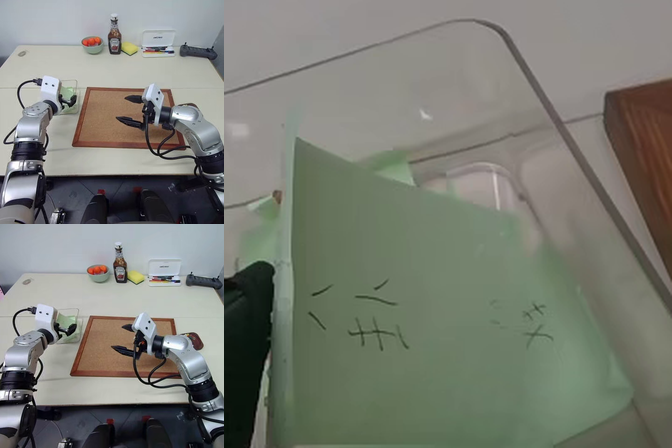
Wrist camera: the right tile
Operator: Say whether pixel (313, 198) sits closer to the lens than pixel (560, 306) does.
Robot: Yep
Operator: How far does the green note at (411, 316) lie from the point of view of this shot?
Robot: 0.116 m
Operator: Who is nearer to the camera, pixel (397, 157) or pixel (669, 198)?
Robot: Pixel (669, 198)
Operator: What depth does the camera see pixel (301, 231) at?
Robot: 0.098 m
Operator: In this picture, how far from the camera is pixel (477, 373)?
Robot: 0.131 m
Operator: If you stretched a string from the green note at (411, 316) straight to pixel (301, 231), how long would it be?
Robot: 0.028 m
Operator: Would pixel (576, 391) be more than 0.07 m from the camera in this shot?
Robot: Yep
